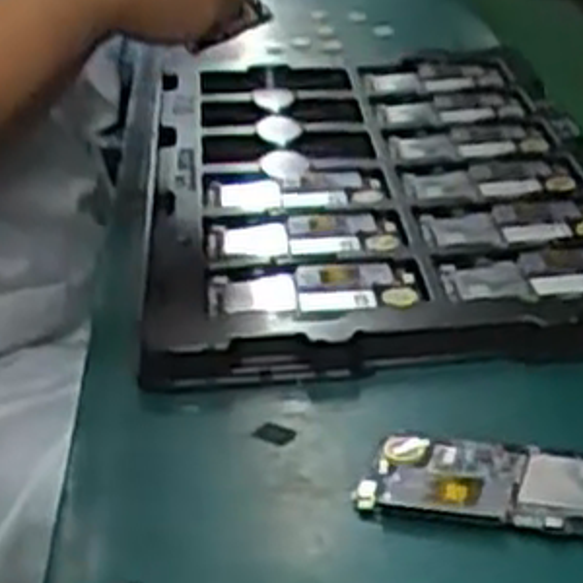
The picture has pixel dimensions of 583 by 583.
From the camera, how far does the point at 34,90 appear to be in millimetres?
870

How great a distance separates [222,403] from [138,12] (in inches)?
11.18

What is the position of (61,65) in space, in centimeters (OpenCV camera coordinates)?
(-14.7, -14.6, 87.0)

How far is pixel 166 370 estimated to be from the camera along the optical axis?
0.72m

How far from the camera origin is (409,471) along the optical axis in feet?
2.03

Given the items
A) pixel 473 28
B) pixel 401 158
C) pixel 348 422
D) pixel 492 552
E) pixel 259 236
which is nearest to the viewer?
pixel 492 552

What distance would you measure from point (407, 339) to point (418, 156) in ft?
0.93

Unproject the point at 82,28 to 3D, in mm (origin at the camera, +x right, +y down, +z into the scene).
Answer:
(-131, -167, 853)

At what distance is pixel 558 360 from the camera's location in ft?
2.35

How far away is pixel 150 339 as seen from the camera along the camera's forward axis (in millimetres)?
739

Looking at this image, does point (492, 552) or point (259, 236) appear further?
point (259, 236)

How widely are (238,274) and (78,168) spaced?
226mm

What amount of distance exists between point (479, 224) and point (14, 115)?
1.017ft

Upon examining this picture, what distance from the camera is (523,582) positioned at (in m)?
0.55

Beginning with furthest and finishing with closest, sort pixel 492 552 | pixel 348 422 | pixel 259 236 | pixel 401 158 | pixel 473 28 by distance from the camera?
pixel 473 28, pixel 401 158, pixel 259 236, pixel 348 422, pixel 492 552

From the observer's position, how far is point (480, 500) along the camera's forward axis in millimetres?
593

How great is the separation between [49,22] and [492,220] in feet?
1.02

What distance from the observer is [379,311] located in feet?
2.46

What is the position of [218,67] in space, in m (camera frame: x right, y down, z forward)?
(-0.063, -0.197, 1.170)

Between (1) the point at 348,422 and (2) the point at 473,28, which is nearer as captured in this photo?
(1) the point at 348,422

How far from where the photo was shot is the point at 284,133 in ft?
3.53

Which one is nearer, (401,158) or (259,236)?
(259,236)

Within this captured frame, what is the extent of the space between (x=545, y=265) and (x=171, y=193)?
27.4 centimetres
